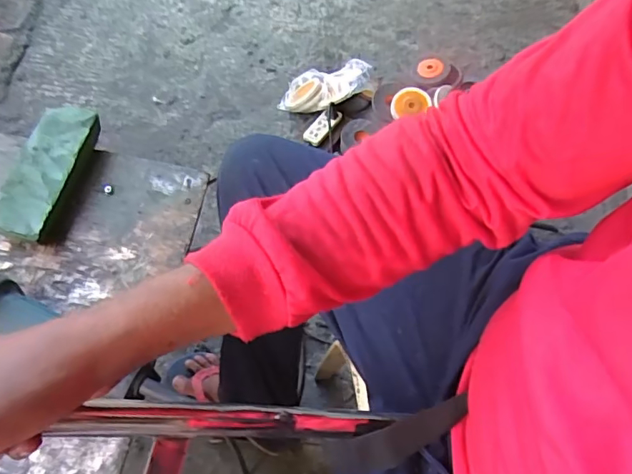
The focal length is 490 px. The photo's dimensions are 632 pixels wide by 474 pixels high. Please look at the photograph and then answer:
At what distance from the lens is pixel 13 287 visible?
485 mm

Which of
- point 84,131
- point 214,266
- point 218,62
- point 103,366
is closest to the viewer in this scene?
point 103,366

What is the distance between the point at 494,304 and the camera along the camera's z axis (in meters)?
0.428

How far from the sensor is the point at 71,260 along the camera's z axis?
555 mm

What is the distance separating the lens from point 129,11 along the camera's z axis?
1317 millimetres

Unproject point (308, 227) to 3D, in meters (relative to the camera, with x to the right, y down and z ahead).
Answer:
(-0.004, -0.005, 0.281)

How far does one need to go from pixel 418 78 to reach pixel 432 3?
277 mm

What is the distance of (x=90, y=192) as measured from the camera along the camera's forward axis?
1.945 ft

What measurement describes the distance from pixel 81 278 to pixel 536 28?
1331 mm

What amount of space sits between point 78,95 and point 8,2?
36.1 cm

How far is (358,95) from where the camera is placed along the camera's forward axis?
1.170m

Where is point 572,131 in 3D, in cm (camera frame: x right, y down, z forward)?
(12.8, -5.3, 25.0)

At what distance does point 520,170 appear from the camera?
0.277 m

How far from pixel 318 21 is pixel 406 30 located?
23.9cm

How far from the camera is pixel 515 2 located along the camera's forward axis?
1.409 m

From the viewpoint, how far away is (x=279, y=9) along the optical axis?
1.346 metres

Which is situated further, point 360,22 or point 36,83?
point 360,22

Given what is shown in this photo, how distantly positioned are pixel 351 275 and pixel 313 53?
110.7cm

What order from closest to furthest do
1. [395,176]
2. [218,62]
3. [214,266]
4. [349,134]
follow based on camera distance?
[214,266] → [395,176] → [349,134] → [218,62]

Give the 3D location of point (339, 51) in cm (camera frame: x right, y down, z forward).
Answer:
(6.0, -48.4, 128.2)

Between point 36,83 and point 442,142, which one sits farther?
point 36,83

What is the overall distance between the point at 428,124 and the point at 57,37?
4.190 ft

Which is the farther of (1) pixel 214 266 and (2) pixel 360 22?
(2) pixel 360 22
